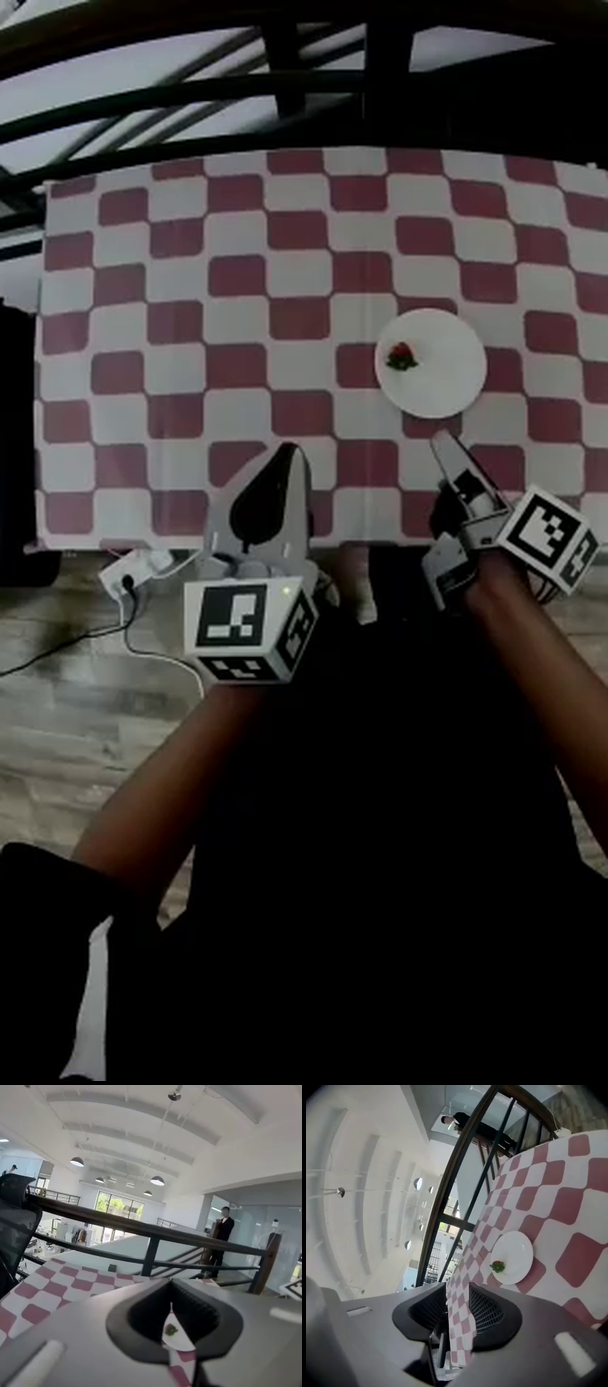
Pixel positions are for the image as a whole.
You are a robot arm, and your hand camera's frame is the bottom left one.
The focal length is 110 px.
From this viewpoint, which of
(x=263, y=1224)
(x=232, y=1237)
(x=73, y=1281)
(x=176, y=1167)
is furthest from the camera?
(x=176, y=1167)

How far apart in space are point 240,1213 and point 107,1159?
6.480 m

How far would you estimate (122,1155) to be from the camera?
4189mm

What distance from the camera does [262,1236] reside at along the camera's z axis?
101.32 inches

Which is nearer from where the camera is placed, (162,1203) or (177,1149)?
(177,1149)

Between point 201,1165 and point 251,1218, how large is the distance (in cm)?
264.5

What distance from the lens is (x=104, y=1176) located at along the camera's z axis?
203.68 inches

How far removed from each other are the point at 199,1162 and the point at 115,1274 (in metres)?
4.285

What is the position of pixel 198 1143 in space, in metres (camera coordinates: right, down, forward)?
(1.398, -2.862, 2.615)

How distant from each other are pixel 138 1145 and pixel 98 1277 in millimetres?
4340

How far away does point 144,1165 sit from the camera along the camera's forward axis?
4430 mm

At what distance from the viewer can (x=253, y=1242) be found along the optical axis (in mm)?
2892

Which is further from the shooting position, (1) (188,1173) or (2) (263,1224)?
(1) (188,1173)

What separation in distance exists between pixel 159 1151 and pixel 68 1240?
5.873 metres

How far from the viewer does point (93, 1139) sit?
132.04 inches

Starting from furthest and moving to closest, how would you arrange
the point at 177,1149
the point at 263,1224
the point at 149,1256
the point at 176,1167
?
1. the point at 176,1167
2. the point at 177,1149
3. the point at 263,1224
4. the point at 149,1256

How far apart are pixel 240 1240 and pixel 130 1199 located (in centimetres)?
517.5

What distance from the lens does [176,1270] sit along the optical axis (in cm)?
243.9

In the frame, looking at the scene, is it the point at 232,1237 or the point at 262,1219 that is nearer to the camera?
the point at 262,1219

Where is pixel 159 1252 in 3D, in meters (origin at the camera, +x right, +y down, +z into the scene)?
(0.168, 0.324, 2.254)

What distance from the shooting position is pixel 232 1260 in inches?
135.73

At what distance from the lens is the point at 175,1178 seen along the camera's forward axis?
5230mm

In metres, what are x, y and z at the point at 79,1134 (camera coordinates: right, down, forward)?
(-2.919, -3.756, 3.026)
